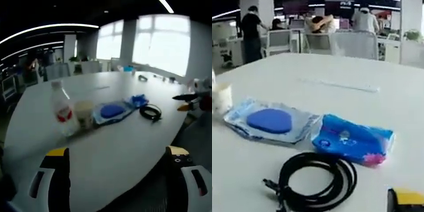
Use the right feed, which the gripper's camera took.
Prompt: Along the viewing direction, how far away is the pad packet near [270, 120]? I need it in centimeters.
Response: 36.3cm or so.

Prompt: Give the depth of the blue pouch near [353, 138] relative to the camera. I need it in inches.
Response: About 12.1in from the camera.

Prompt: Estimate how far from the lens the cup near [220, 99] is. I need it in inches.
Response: Looks like 13.9in.

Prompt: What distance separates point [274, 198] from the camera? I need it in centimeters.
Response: About 20.3cm.

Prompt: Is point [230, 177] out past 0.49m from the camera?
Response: No

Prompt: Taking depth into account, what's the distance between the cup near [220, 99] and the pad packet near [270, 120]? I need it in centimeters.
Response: Estimated: 13.1cm.

